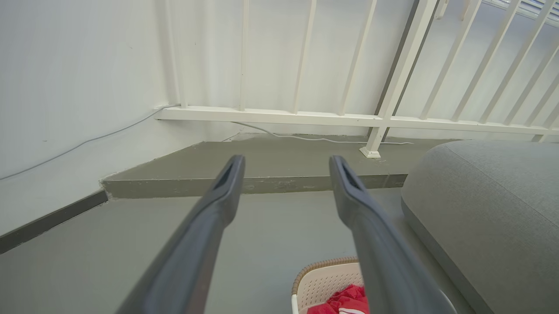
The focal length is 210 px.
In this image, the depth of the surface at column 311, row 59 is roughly 88.0 cm.
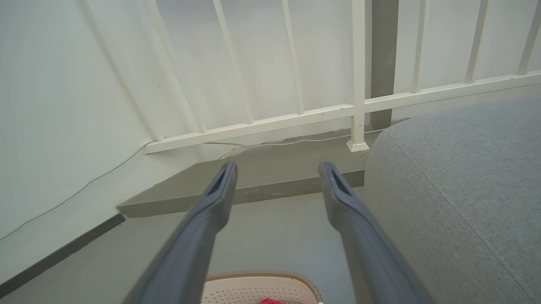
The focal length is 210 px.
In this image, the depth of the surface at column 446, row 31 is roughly 60.5 cm.
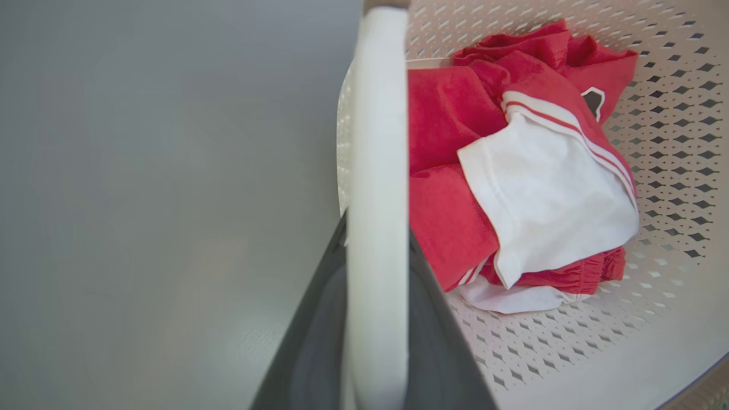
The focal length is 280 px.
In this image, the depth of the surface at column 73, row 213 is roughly 25.3 cm.
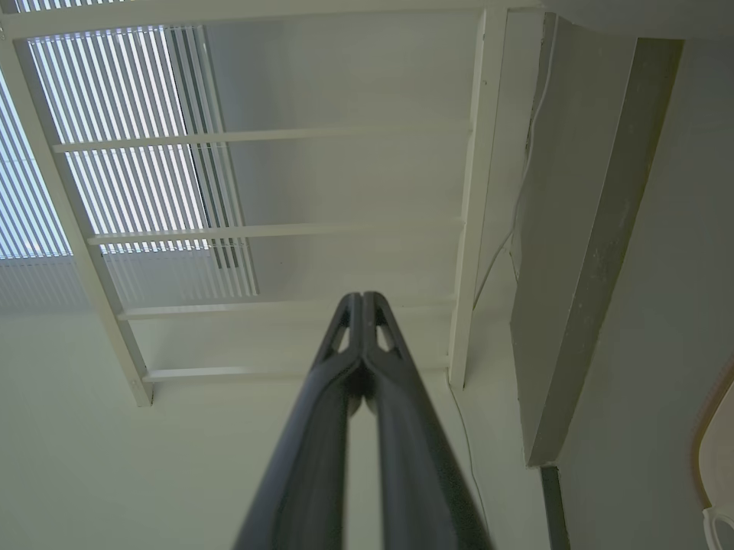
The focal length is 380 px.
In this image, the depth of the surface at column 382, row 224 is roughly 74.9 cm.
